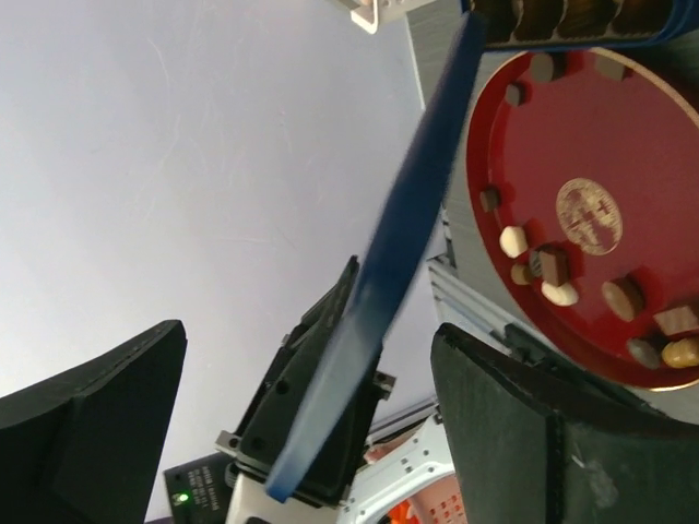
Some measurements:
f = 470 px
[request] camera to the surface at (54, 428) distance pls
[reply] 2.7 in.
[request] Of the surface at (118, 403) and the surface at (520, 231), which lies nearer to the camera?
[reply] The surface at (118, 403).
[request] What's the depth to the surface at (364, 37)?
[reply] 25.5 in.
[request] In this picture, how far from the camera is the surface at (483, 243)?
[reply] 22.4 in.
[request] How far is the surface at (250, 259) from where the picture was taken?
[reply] 27.5 in.
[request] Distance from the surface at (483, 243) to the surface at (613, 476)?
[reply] 20.8 in.
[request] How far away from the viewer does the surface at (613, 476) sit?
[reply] 2.3 in.
